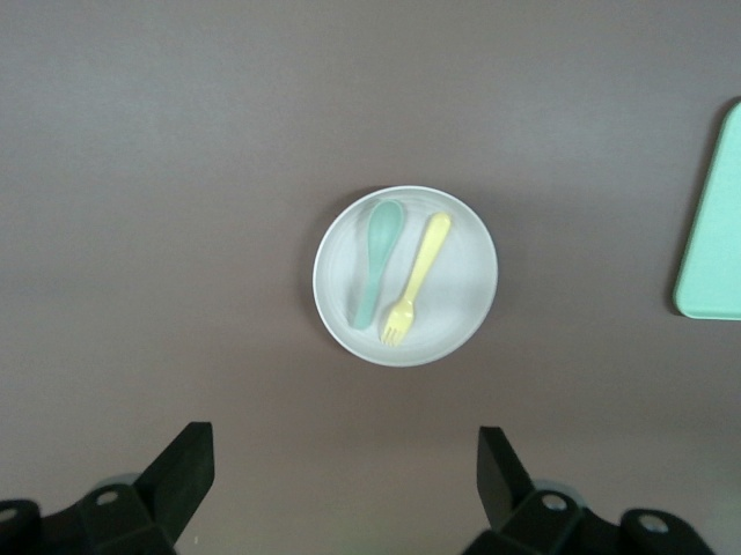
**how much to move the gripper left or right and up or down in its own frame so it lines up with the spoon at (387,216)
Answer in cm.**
Right by 2.3 cm; up by 10.3 cm.

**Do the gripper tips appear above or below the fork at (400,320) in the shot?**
Below.

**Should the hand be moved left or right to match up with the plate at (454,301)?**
Right.

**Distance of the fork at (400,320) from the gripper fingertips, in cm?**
Around 34.0 cm.

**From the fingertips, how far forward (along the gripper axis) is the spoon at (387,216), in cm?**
Around 31.1 cm.

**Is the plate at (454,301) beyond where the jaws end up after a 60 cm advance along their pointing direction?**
Nope.

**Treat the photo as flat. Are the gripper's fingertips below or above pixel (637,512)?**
Above.

